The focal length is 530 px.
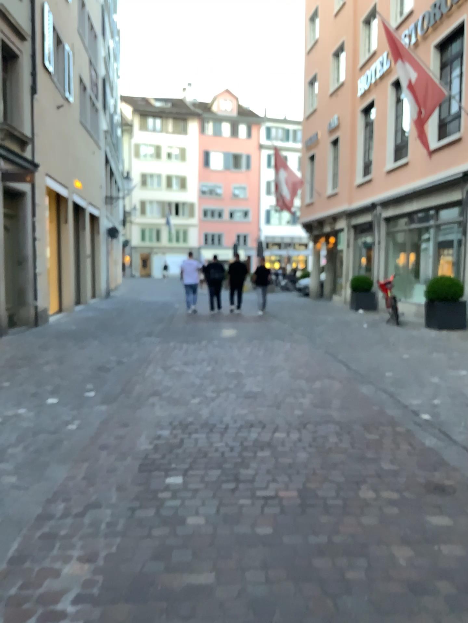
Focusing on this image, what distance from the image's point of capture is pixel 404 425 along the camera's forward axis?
426 cm

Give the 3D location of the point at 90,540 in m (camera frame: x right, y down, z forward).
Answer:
(-0.67, 1.11, 2.47)

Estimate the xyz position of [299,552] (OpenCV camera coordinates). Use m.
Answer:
(0.30, 1.11, 2.34)

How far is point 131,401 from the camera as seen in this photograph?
497 centimetres

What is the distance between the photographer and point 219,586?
2.09m

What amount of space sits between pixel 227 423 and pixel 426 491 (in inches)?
68.2

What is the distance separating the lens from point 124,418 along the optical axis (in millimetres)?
4445

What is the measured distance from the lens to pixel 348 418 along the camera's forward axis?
175 inches

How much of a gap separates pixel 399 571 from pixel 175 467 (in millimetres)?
1577

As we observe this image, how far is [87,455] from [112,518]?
1.01 metres

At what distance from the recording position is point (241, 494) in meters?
2.95

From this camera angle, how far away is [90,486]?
10.2ft

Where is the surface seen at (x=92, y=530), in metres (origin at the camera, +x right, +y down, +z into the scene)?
(-0.69, 1.10, 2.57)

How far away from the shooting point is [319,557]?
2.30m

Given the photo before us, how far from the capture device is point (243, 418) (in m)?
4.41
